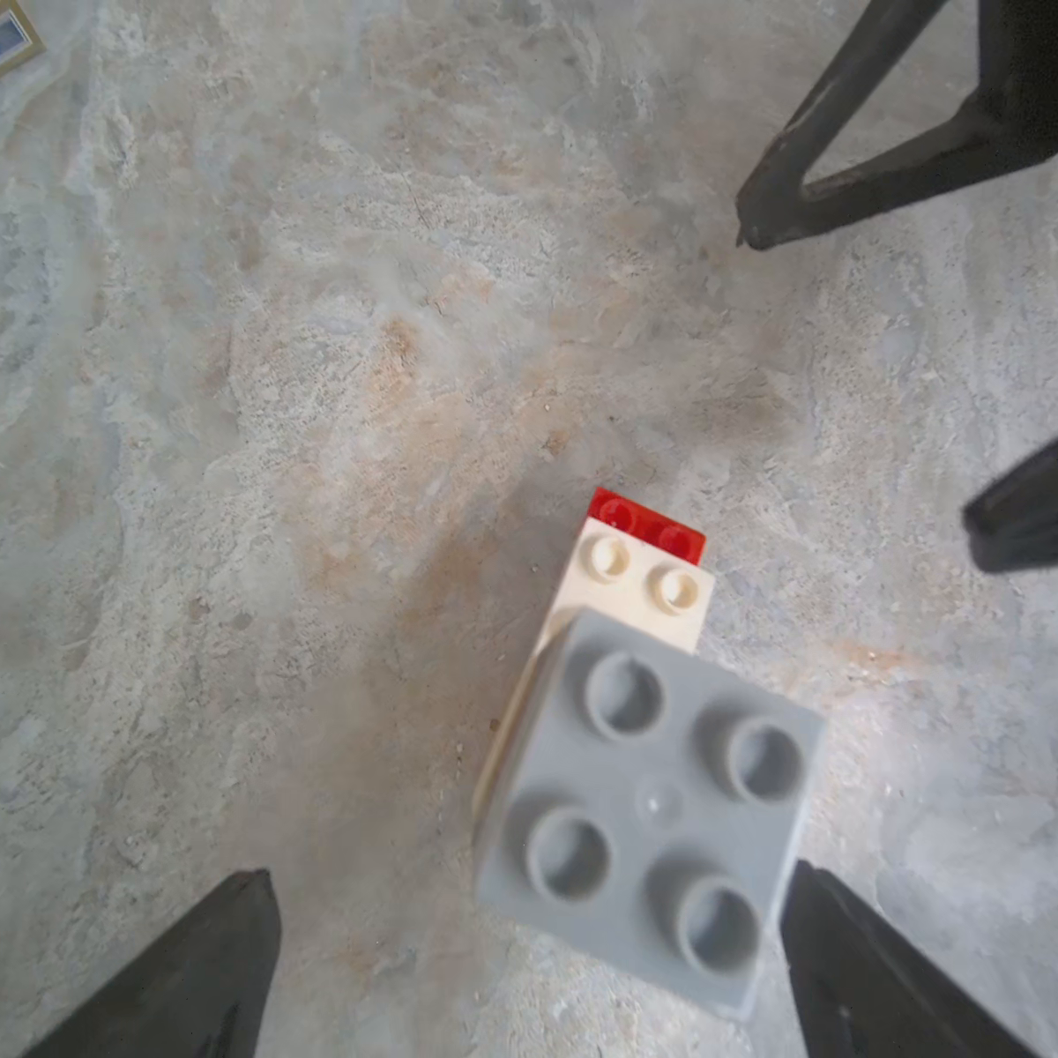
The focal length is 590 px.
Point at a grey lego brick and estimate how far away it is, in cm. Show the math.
Pixel: (637, 835)
Edge pixels: (512, 746), (789, 872)
Span in the image = √((789 - 512)² + (872 - 746)²) = 304 px
Real span ≈ 3.1 cm
Depth = focal length · real span / span in the image = 590 · 3.1 / 304 = 6.0 cm
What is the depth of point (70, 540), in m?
0.168
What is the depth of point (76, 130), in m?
0.197
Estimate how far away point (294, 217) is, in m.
0.198
